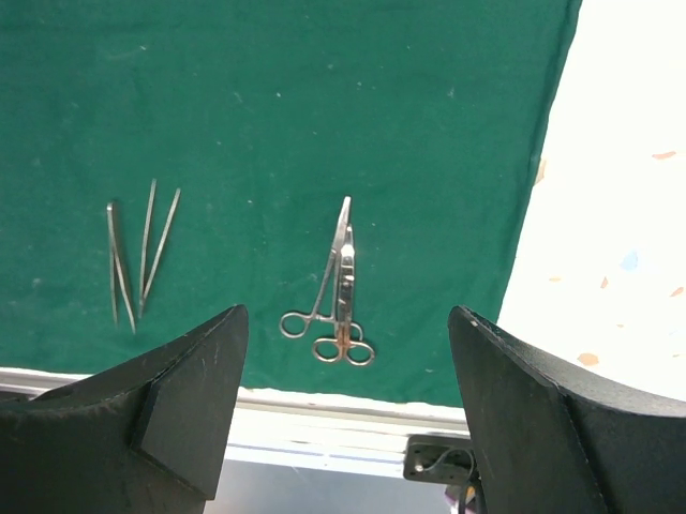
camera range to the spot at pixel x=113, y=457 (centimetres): 6.5
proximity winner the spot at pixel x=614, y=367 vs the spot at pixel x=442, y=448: spot at pixel x=614, y=367
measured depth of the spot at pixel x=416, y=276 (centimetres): 31.9
